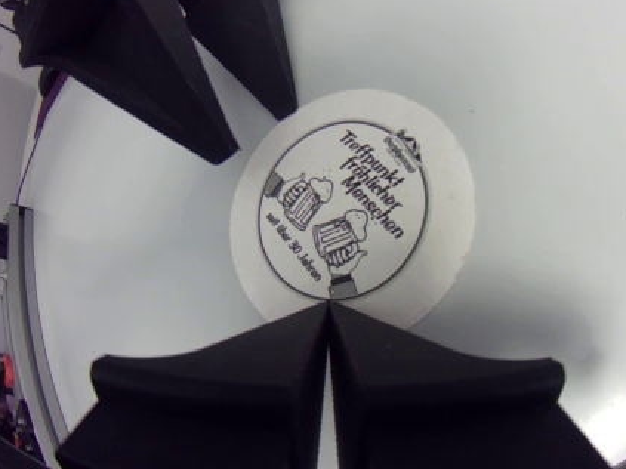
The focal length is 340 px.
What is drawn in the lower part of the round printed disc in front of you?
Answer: hands holding foamy mugs
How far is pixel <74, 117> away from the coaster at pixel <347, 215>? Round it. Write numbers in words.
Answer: Forty centimetres.
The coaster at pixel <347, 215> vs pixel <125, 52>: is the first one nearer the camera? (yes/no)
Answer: No.
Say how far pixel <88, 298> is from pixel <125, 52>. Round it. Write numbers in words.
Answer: Twenty centimetres.
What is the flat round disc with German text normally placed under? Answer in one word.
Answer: Drink
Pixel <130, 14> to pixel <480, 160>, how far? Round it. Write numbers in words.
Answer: Twelve centimetres.
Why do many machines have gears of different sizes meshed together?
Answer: Gears of different sizes change the speed and turning force passed from one shaft to another.
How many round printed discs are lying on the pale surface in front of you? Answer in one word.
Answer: One
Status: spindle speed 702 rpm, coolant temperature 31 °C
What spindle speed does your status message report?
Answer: 702 rpm
